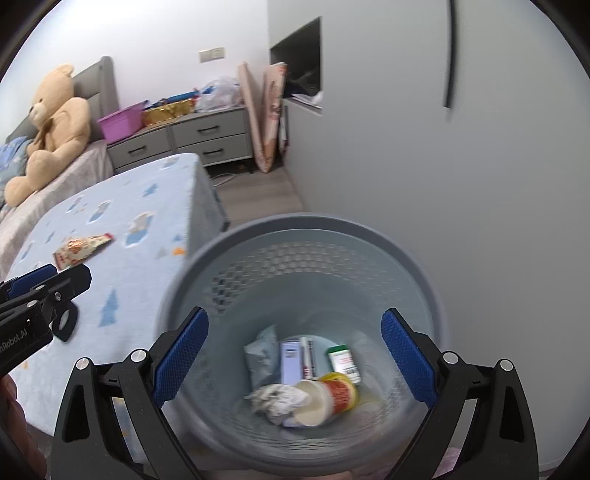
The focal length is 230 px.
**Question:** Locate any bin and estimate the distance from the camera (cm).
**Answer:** x=306, y=229, 27.7 centimeters

